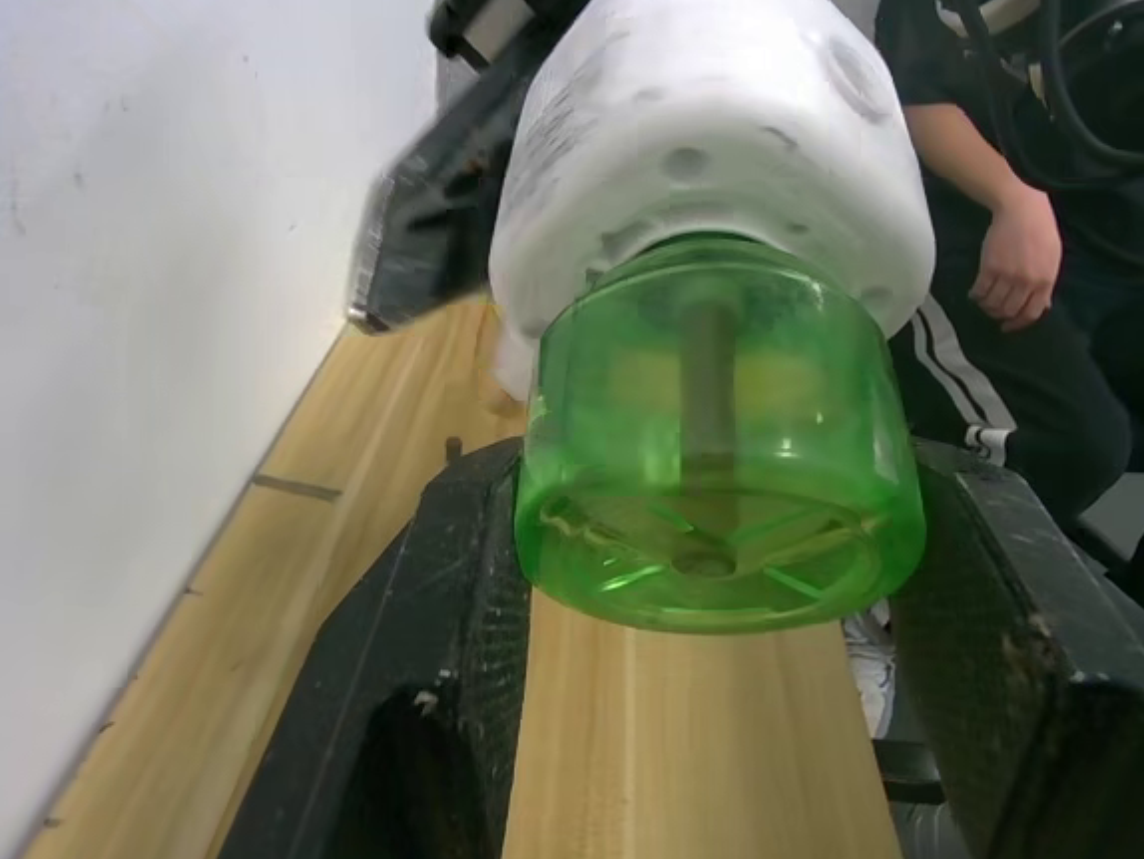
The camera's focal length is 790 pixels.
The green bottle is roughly 37 millimeters across.
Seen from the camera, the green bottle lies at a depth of 69 millimeters.
